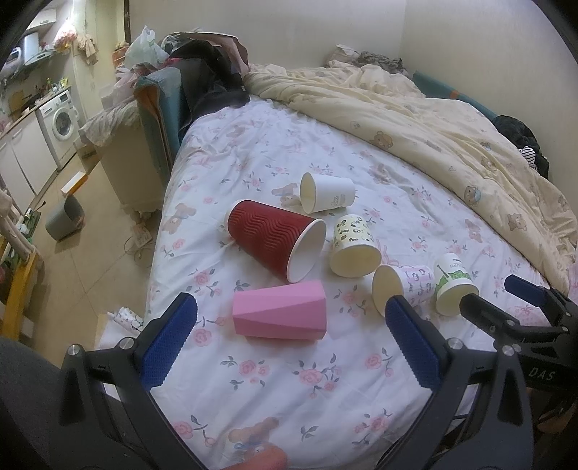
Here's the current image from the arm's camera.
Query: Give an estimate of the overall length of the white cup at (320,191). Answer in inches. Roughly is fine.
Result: 4 inches.
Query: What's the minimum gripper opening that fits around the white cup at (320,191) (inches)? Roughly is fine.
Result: 2 inches.
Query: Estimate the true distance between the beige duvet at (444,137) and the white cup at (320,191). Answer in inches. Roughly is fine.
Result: 22 inches.
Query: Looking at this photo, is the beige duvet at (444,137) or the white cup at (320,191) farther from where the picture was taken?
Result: The beige duvet.
